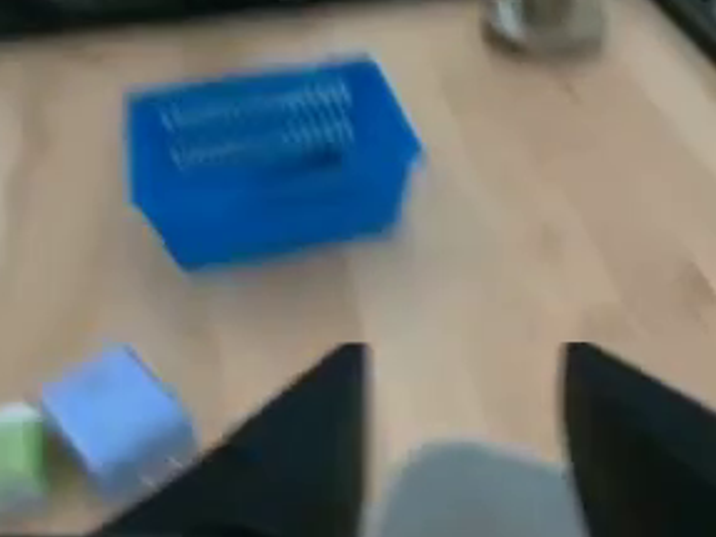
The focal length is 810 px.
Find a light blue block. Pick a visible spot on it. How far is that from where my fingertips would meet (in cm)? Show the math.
Where the fingertips would meet: pixel (463, 375), depth ≈ 10.9 cm
Light blue block: pixel (118, 418), depth ≈ 34.0 cm
Forward = object depth - fingertip depth = 34.0 - 10.9 = 23.1 cm
Right of the fingertips ≈ -12.3 cm
Down from the fingertips ≈ 5.8 cm
Distance = √(forward² + right² + down²) = √(23.1² + (-12.3)² + 5.8²) = 26.8 cm
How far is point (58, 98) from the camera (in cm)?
58.1
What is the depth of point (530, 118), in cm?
55.0
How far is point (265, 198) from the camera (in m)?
0.416
